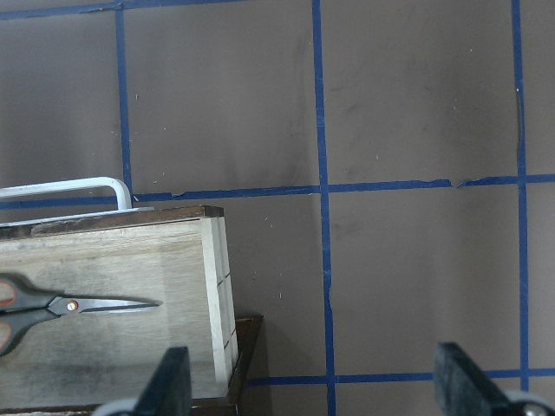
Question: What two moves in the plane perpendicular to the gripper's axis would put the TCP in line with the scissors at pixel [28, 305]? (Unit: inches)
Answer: left 10.1 inches / down 2.3 inches

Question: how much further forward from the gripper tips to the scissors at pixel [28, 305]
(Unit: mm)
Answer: 220 millimeters

